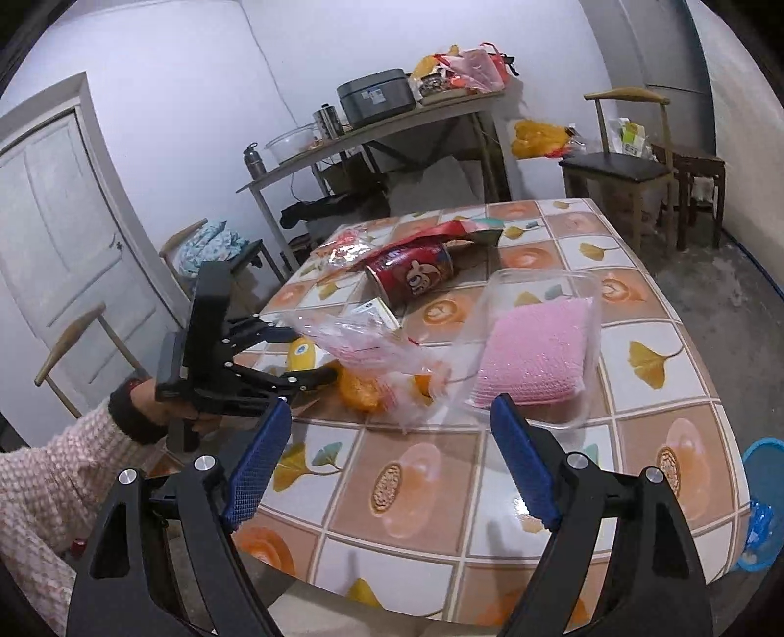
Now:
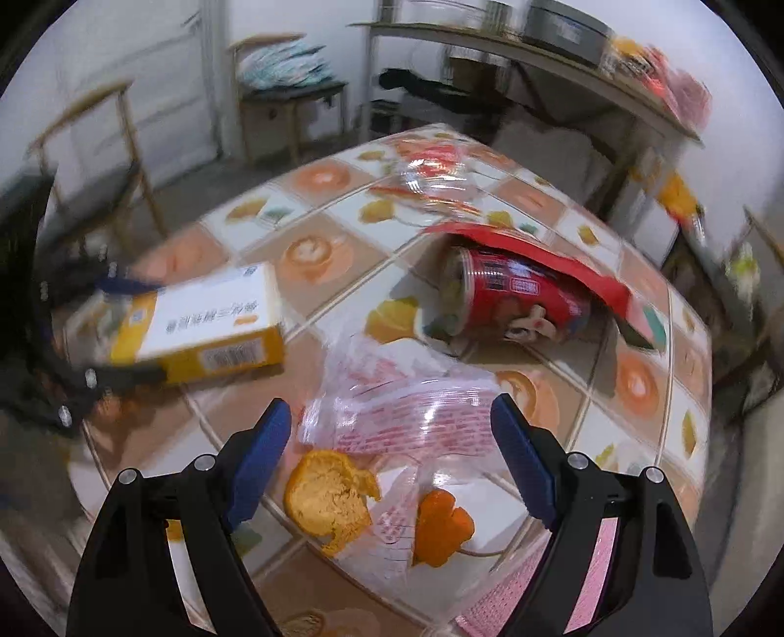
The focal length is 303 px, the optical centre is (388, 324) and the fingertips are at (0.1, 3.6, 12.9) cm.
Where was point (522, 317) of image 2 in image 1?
[409, 270]
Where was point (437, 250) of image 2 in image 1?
[368, 284]
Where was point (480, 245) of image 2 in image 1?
[372, 259]
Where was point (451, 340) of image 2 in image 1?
[394, 312]
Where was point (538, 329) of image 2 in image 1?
[423, 271]
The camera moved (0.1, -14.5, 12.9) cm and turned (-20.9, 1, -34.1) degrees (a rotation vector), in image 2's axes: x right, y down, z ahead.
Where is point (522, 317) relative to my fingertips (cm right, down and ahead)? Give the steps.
Match in image 1: (409, 270)
Lens distortion: small
Without the rotation = (409, 270) rotated by (20.9, -1, 34.1) degrees = (471, 174)
Disparity in y = 174 - 317 = -143 px
Pixels from centre = 174 - 324 = -150 px
Depth = (focal length * move down - pixels from centre * move ahead) / disparity = (303 * (-14.5) - (-150) * 12.9) / (-143) = (-4393.5 - (-1935)) / (-143) = -2458.5 / (-143) = 17.2 cm
Right of the camera: about 8.1 cm
Down from the camera: about -0.4 cm
Offset = (right, down, depth) - fingertips = (8.1, -0.4, 17.2) - (0.1, 3.6, 12.9) = (8.0, -4.0, 4.3) cm
Between the fingers? no
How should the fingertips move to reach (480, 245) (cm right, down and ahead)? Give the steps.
Match in image 1: (372, 259)
Lens distortion: small
Without the rotation = (372, 259) rotated by (20.9, -1, 34.1) degrees = (445, 136)
Disparity in y = 136 - 245 = -109 px
Pixels from centre = 136 - 324 = -188 px
Depth = (focal length * move down - pixels from centre * move ahead) / disparity = (303 * (-14.5) - (-188) * 12.9) / (-109) = (-4393.5 - (-2425.2)) / (-109) = -1968.3 / (-109) = 18.1 cm
Right of the camera: about 5.8 cm
Down from the camera: about -5.0 cm
Offset = (right, down, depth) - fingertips = (5.8, -5.0, 18.1) - (0.1, 3.6, 12.9) = (5.7, -8.6, 5.2) cm
Between the fingers? no
